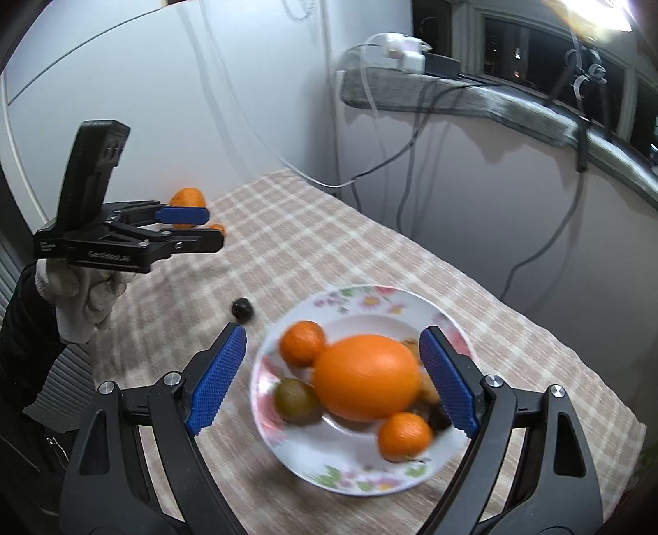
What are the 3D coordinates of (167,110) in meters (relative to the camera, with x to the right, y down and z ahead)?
(-0.265, -0.243, 0.295)

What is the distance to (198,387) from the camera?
0.219ft

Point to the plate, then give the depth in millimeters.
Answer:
(354, 473), 126 millimeters

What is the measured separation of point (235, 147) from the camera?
0.419 meters

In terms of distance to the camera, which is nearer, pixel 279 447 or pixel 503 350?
pixel 279 447

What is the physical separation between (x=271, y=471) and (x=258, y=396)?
0.067m

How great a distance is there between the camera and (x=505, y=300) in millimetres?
390

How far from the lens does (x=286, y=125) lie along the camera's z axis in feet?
1.514

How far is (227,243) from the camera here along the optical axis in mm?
345

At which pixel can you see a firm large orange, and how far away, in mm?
[366,383], 140 mm

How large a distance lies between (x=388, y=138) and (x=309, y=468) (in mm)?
501

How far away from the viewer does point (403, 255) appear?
0.991 feet

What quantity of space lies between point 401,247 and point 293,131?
34.7 cm

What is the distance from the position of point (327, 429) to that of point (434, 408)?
0.083 m

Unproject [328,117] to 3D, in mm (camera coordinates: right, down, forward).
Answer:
(-6, -323, 511)

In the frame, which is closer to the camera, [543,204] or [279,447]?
[279,447]

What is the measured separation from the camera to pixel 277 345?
0.201m

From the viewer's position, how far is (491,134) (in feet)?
0.905

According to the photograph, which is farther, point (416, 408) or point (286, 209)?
point (286, 209)
